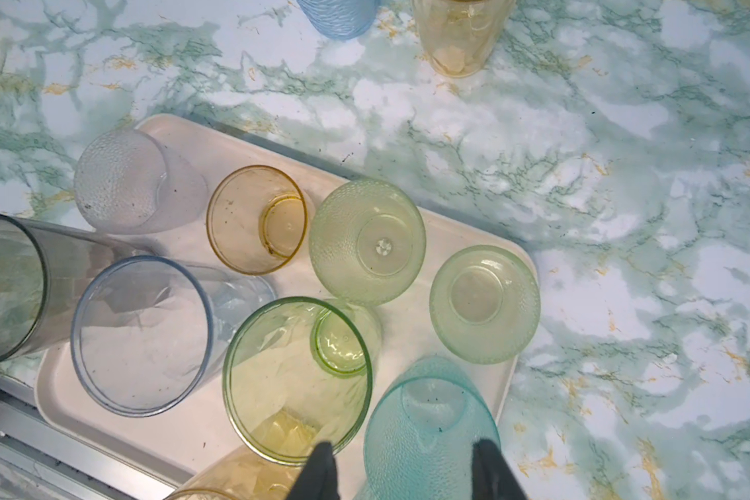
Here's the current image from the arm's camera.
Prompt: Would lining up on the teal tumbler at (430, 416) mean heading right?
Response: Yes.

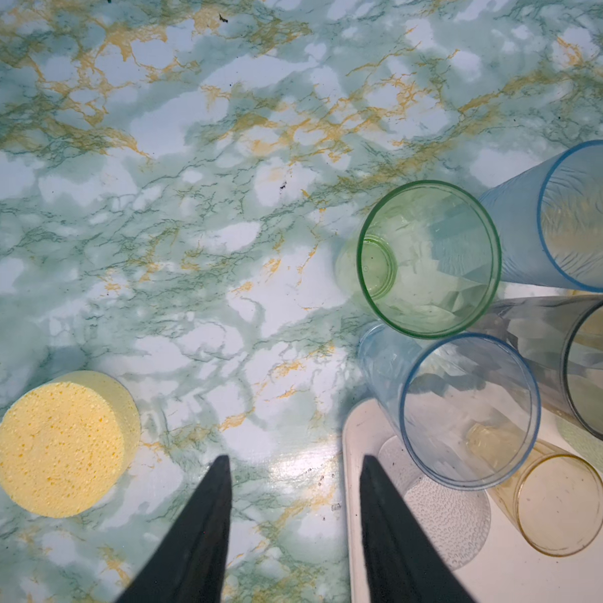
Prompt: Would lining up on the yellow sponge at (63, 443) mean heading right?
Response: No.

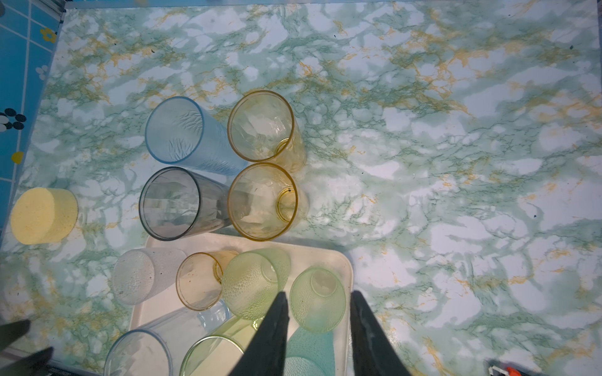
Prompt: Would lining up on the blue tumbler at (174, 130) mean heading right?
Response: No.

